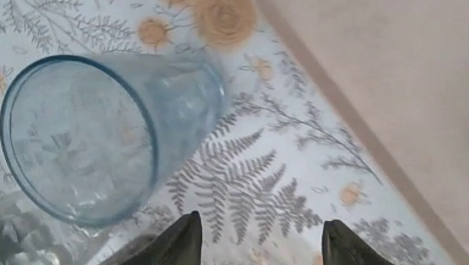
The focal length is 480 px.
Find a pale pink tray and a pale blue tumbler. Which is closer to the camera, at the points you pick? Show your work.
Pale pink tray: pixel (468, 14), depth ≈ 29.1 cm
Pale blue tumbler: pixel (100, 127), depth ≈ 24.5 cm
Depths: 24.5 < 29.1
Closer to the camera: pale blue tumbler
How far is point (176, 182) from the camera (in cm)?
37.5
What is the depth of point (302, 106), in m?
0.335
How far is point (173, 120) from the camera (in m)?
0.237
